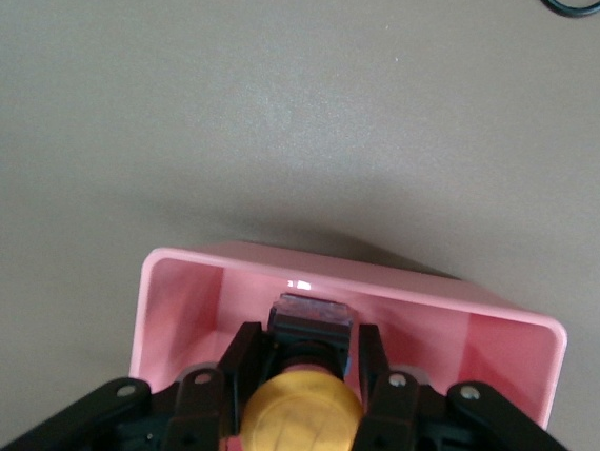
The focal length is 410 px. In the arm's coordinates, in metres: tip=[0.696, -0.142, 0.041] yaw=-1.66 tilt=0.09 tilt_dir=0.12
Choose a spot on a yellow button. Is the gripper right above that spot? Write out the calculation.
Yellow button: at (302, 409)
Where the gripper would land: (312, 348)
Offset right in the picture: about 0.002 m
Offset up in the picture: about 0.002 m
Picture right, in the arm's axes = (cos(yaw), sin(yaw)) = (cos(-1.66), sin(-1.66)) = (-0.089, -0.996)
Picture up, in the arm's axes = (-sin(yaw), cos(yaw)) = (0.996, -0.089)
Move = offset right * picture right + offset up * picture up = 0.002 * (-0.089, -0.996) + 0.002 * (0.996, -0.089) = (0.002, -0.002) m
New position = tip + move = (0.696, -0.142) + (0.002, -0.002) = (0.698, -0.144) m
Length of the move = sqrt(0.002^2 + (-0.002)^2) = 0.003 m
Lined up (within 0.02 m)? 0.003 < 0.02, so yes
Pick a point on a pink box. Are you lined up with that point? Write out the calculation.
Pink box: at (447, 327)
Where the gripper would land: (312, 348)
Offset right in the picture: about 0.065 m
Offset up in the picture: about -0.007 m, after correcting for the viewing angle (in raw pixels, the point is above the landing spot)
Picture right, in the arm's axes = (cos(yaw), sin(yaw)) = (cos(-1.66), sin(-1.66)) = (-0.089, -0.996)
Picture up, in the arm's axes = (-sin(yaw), cos(yaw)) = (0.996, -0.089)
Move = offset right * picture right + offset up * picture up = 0.065 * (-0.089, -0.996) + (-0.007) * (0.996, -0.089) = (-0.013, -0.064) m
New position = tip + move = (0.696, -0.142) + (-0.013, -0.064) = (0.683, -0.206) m
Length of the move = sqrt((-0.013)^2 + (-0.064)^2) = 0.065 m
Lined up (within 0.02 m)? 0.065 >= 0.02, so no
